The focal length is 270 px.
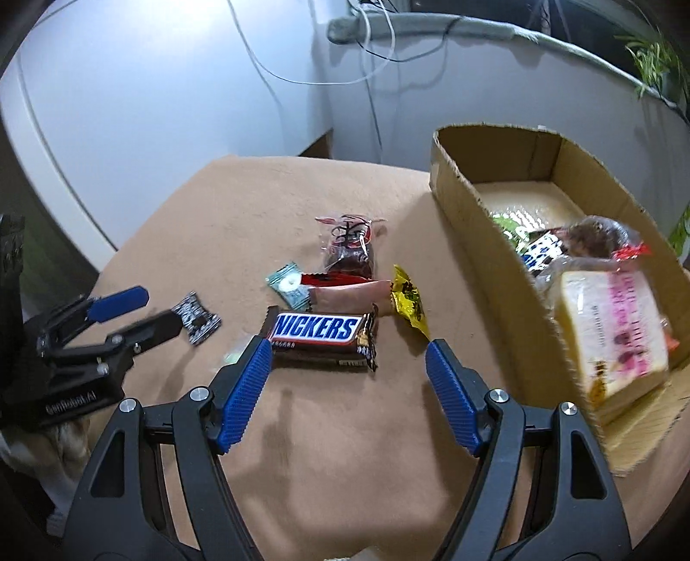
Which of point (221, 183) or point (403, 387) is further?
point (221, 183)

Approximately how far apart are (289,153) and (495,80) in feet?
1.651

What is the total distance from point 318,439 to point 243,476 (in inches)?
2.06

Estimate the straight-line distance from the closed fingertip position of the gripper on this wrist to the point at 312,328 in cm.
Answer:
2.7

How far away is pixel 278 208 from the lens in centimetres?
24.8

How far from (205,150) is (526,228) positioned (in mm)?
456

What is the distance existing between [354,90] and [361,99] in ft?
0.100

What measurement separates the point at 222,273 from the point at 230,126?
0.336m

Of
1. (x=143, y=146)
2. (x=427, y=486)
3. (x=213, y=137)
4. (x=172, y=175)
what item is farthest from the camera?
(x=213, y=137)

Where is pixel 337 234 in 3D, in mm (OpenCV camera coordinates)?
(-6, -24, 169)

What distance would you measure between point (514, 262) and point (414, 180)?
0.168m

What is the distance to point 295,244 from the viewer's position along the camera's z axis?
21.4cm

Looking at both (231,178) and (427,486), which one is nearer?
(427,486)

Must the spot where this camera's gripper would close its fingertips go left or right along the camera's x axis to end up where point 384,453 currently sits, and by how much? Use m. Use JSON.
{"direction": "right", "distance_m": 0.019}

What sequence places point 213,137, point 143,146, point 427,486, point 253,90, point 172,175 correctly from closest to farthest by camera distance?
point 427,486 → point 143,146 → point 172,175 → point 213,137 → point 253,90

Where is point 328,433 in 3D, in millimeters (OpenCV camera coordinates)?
(-10, 87, 124)

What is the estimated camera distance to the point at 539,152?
20.2cm

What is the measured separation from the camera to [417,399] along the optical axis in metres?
0.130

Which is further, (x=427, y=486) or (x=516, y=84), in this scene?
(x=516, y=84)

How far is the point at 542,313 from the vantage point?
0.087 metres

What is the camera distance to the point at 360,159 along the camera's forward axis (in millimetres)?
733

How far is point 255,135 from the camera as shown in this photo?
0.452 m

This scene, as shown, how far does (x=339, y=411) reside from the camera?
132 mm

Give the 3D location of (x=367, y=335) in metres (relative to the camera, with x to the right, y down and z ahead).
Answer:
(0.011, 0.035, 0.142)

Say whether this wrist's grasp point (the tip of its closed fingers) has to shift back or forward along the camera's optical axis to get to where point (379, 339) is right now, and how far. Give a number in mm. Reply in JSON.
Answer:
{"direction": "forward", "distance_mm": 27}

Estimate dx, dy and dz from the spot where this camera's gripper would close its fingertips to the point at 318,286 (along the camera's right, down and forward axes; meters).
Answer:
(-0.018, -0.028, 0.030)

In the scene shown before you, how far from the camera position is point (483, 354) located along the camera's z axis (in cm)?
13.9
